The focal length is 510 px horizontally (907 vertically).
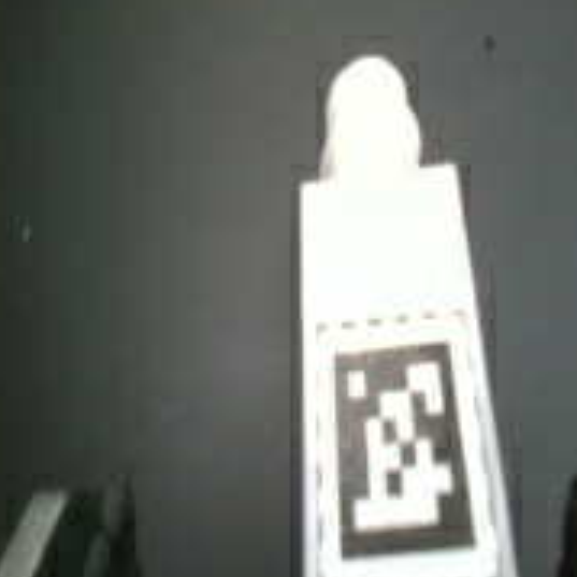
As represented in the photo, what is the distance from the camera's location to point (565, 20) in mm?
147

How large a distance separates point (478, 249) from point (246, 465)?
64 mm

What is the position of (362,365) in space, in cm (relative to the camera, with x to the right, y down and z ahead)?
(1.2, 0.7, 8.4)

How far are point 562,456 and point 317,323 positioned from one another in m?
0.058

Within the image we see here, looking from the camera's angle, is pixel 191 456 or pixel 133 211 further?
pixel 133 211

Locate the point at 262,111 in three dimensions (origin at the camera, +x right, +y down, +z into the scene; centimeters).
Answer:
(-0.8, -3.0, 15.1)

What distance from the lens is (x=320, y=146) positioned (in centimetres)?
14.4

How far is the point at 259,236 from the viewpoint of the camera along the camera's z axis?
5.33 inches

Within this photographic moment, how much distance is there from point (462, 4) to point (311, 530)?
0.117 m

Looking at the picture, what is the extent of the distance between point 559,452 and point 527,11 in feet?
0.271

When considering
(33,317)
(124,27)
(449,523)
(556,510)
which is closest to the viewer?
(449,523)

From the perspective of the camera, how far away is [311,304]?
0.294 ft

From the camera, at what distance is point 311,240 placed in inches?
3.71

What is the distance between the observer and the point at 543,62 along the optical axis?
5.62 inches

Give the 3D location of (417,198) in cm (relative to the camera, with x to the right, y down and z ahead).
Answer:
(2.4, -1.0, 9.4)

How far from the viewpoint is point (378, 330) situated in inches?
3.39

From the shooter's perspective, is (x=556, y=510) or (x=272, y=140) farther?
(x=272, y=140)

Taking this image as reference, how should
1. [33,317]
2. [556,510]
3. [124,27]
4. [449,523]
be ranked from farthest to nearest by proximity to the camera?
[124,27] → [33,317] → [556,510] → [449,523]

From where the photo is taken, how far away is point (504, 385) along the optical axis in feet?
0.369

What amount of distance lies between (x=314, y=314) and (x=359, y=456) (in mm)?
17

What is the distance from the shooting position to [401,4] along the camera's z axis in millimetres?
159

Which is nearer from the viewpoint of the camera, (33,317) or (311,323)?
(311,323)

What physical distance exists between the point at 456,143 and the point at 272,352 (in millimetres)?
61
